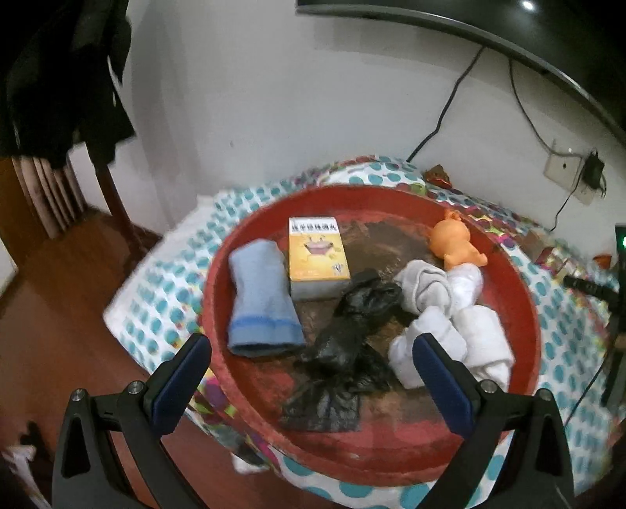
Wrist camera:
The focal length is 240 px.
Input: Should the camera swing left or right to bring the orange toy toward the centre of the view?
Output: right
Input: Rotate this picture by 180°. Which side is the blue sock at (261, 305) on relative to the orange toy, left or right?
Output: right
